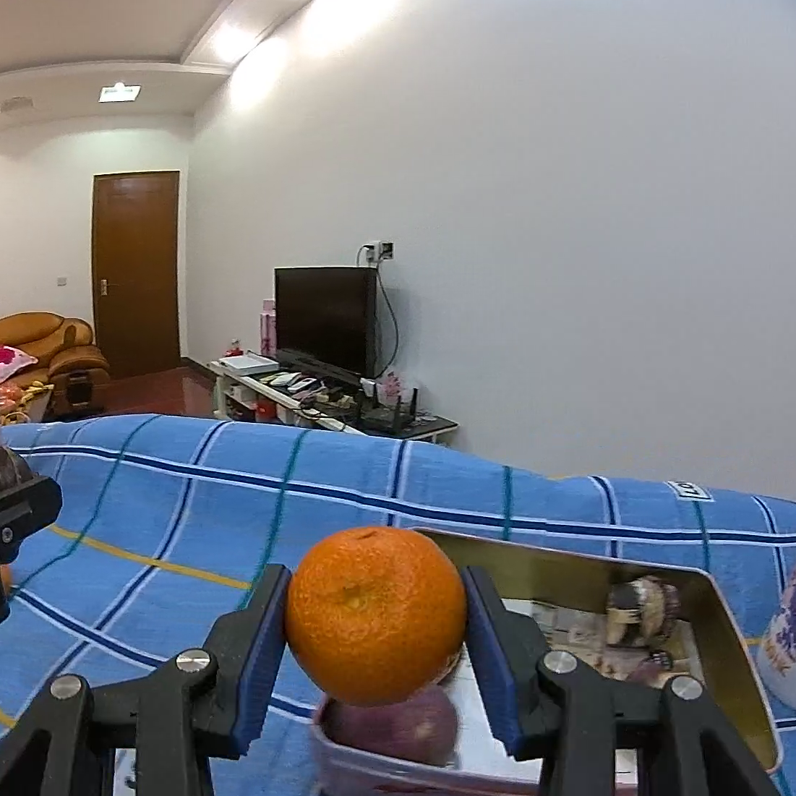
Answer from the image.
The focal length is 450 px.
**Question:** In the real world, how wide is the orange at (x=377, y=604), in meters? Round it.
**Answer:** 0.04 m

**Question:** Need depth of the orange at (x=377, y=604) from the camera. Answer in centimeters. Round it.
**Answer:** 10 cm

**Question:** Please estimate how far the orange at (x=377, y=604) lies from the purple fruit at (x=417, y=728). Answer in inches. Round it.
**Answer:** 3 in

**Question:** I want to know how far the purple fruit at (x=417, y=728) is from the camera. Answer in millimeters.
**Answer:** 134 mm

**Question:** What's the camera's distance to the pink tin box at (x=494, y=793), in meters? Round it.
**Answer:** 0.12 m

